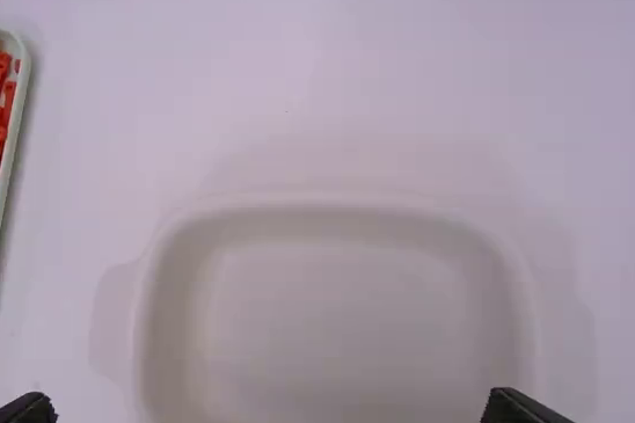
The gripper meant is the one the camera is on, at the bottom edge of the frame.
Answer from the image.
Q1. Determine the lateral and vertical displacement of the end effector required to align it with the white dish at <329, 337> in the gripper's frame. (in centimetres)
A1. 3.3 cm right, then 8.2 cm down

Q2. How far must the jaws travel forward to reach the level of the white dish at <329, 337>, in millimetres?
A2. 136 mm

